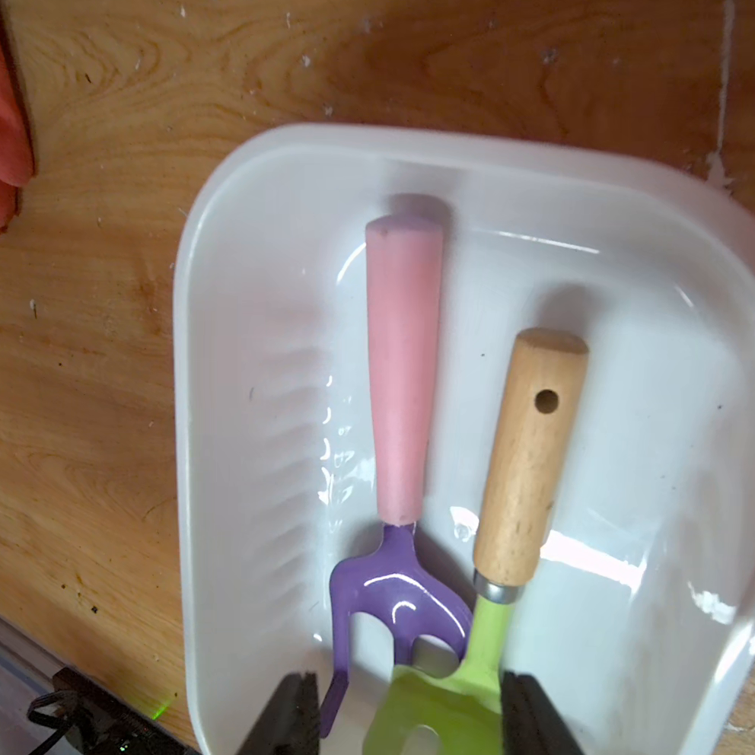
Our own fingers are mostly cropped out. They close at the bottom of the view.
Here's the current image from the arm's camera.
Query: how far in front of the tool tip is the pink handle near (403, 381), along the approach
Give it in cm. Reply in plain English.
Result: The pink handle near (403, 381) lies ahead of the gripper tips, along the gripper axis, by 10.0 centimeters.
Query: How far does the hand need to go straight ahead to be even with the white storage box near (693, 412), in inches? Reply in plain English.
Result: The fingertips would come level with the white storage box near (693, 412) after a forward move of 3.1 inches.
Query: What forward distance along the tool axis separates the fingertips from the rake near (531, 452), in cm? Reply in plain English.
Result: Moving straight along its axis, the tool tip reaches the level of the rake near (531, 452) after 7.5 centimeters.
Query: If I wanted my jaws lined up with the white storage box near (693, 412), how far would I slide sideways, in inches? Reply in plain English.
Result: The arm's lateral step to align the jaws with the white storage box near (693, 412) is 3.2 inches right.
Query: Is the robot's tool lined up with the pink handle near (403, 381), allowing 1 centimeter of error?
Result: no
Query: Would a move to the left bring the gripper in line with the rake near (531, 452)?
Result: no
